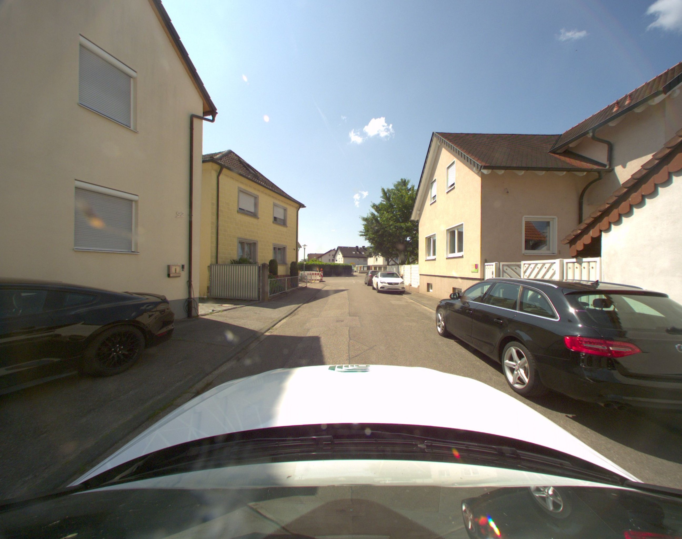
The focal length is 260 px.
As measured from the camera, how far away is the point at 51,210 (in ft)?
15.7

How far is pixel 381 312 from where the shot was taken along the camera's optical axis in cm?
883

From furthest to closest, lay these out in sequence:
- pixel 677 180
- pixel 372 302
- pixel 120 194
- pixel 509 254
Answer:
pixel 372 302 > pixel 509 254 > pixel 120 194 > pixel 677 180

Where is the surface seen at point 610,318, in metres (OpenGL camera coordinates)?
(3.38, -0.63, -3.25)

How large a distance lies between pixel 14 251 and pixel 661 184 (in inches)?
400

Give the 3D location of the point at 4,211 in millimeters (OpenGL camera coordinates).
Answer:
(-5688, 924, -4255)

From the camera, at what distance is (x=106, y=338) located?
138 inches

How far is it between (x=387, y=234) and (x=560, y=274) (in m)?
20.1

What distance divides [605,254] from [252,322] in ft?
25.7

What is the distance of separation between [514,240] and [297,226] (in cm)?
1565

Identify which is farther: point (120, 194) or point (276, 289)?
point (276, 289)

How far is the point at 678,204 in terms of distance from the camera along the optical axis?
11.0 feet

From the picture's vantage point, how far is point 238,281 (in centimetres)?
1190

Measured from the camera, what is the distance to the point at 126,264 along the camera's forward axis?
595 cm

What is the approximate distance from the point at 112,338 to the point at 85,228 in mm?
3314

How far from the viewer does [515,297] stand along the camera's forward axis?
3574 millimetres

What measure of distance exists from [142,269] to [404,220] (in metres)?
22.9

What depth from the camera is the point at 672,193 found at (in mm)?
3435

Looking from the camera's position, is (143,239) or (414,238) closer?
(143,239)

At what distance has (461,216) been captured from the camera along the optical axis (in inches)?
432

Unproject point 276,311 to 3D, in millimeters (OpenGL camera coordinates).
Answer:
(-2463, -1528, -9123)

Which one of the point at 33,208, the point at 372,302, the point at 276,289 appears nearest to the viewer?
the point at 33,208

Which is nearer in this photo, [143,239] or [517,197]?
[143,239]
